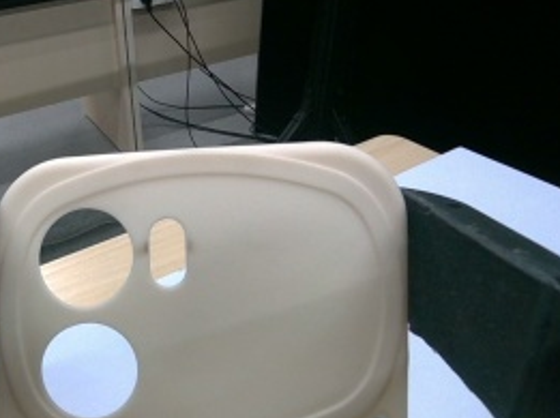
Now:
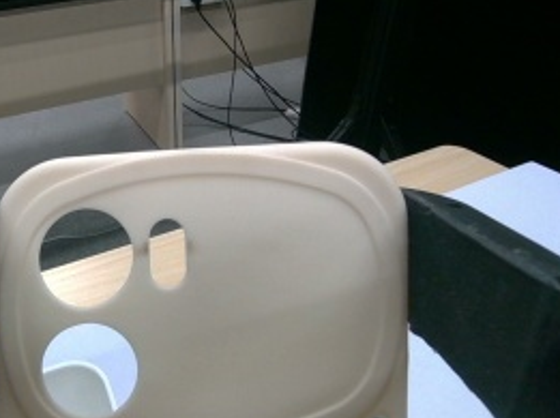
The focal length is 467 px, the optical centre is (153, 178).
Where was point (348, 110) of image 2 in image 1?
[301, 104]
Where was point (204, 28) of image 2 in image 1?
[157, 29]
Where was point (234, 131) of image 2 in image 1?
[193, 130]
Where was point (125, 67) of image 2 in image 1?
[80, 71]
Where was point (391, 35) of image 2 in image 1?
[336, 29]
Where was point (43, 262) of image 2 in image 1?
hidden
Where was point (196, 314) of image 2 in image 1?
moved
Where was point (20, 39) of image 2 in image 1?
out of view
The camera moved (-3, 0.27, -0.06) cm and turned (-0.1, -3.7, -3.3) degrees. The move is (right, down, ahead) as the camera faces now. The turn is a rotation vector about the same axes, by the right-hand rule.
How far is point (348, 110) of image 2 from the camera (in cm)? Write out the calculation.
In image 1: (301, 104)
Lens distortion: small
Without the rotation = (301, 104) rotated by (0.1, 3.7, 3.3) degrees = (339, 111)
Parallax in x = 339 - 348 = -9 px, too small to triangulate
Depth by eye ~ 145.7 cm
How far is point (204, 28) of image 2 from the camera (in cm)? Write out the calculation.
In image 1: (157, 29)
Lens distortion: small
Without the rotation = (157, 29) rotated by (0.1, 3.7, 3.3) degrees = (196, 29)
Parallax in x = 196 - 204 = -8 px, too small to triangulate
Depth by eye ~ 161.6 cm
